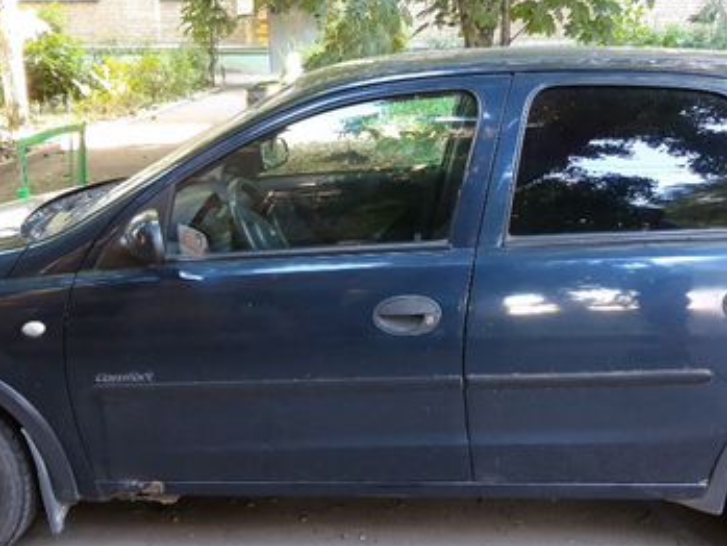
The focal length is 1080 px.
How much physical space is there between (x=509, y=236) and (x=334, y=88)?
76 centimetres

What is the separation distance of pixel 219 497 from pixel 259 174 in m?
1.20

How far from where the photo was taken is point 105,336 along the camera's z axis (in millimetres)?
3449

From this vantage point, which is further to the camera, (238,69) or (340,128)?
(238,69)

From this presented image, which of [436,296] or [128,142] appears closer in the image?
[436,296]

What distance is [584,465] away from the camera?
11.3 ft

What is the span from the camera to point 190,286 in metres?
3.39

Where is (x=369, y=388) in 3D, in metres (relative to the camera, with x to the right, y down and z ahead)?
(0.02, 0.36, 3.40)

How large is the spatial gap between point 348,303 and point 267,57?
23877mm

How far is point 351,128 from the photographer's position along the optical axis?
3.59 metres

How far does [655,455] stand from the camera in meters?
3.42

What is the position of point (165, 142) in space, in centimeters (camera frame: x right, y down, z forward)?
(-259, -171, 1433)

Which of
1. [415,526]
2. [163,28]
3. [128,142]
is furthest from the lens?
[163,28]

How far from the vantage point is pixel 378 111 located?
11.7 ft

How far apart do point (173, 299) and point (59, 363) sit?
1.44 ft

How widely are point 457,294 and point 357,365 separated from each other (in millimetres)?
386

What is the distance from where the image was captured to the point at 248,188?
144 inches

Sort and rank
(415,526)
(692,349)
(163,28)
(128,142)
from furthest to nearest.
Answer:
(163,28)
(128,142)
(415,526)
(692,349)

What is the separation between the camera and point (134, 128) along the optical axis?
53.8 ft

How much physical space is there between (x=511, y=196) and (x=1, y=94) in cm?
1603

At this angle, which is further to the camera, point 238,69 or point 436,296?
point 238,69

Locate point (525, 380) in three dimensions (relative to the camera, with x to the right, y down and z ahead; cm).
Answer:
(50, 33, 334)

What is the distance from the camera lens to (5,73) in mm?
15355
